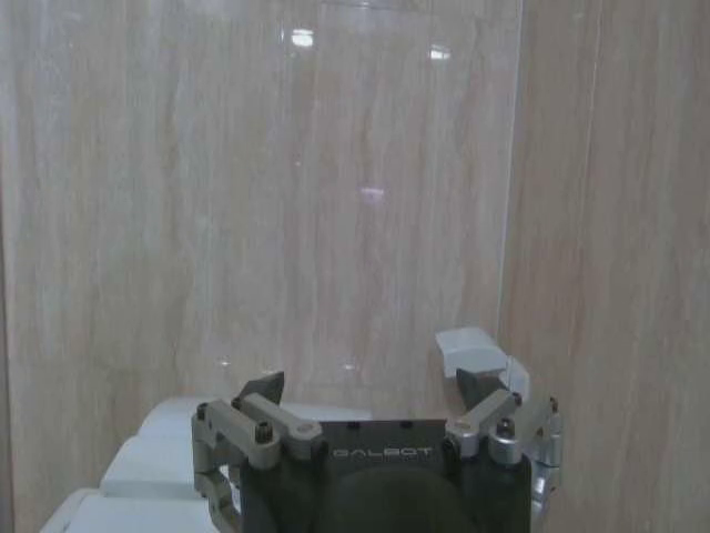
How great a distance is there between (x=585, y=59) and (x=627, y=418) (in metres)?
0.40

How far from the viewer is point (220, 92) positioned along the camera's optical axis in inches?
28.31

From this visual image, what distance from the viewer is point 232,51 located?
72.2 cm

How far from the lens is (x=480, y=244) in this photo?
75.2 cm

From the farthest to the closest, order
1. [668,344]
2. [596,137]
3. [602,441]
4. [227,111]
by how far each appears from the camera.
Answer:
[227,111]
[596,137]
[602,441]
[668,344]

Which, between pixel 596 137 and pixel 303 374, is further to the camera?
pixel 303 374

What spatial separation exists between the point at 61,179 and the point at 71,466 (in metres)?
0.45

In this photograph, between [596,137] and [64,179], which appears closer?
[596,137]

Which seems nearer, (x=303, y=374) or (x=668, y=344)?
(x=668, y=344)

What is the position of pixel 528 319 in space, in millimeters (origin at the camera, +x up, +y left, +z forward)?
(-63, -318, 667)

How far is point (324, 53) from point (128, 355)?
0.63m

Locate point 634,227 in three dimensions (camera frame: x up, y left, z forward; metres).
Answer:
(0.043, -0.337, 0.435)

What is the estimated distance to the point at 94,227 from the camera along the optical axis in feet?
2.41

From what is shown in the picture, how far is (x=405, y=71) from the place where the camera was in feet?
2.43

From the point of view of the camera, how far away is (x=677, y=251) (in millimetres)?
375

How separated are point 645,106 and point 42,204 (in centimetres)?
104.1

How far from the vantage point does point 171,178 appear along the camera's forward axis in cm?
72.8

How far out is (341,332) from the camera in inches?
29.84

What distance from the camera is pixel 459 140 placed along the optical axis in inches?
29.46

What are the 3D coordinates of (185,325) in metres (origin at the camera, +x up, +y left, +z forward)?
(-0.082, 0.363, 0.752)

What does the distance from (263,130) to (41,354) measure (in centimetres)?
59.0

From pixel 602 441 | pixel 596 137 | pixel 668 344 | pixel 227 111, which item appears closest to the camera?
pixel 668 344

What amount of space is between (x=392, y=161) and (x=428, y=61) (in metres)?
0.17
